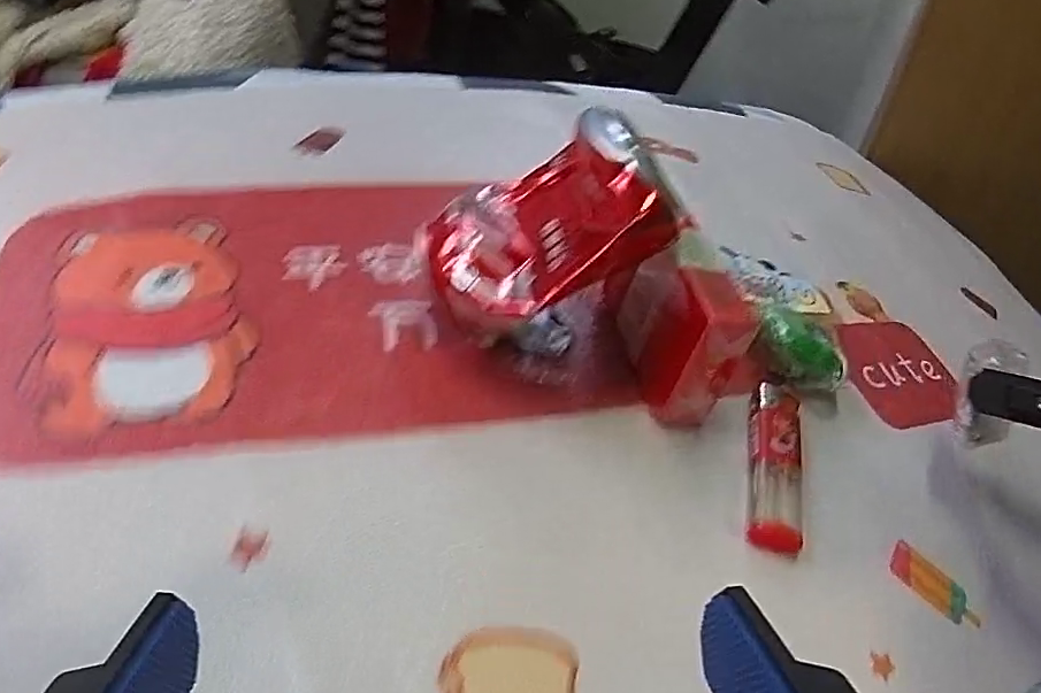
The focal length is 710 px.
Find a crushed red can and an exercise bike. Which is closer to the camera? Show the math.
Crushed red can: pixel (517, 247), depth ≈ 26.9 cm
Exercise bike: pixel (497, 24), depth ≈ 100.9 cm
Comparison: 26.9 < 100.9
Closer to the camera: crushed red can
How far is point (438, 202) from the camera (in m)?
0.374
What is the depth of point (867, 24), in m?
0.938
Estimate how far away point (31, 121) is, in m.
0.398
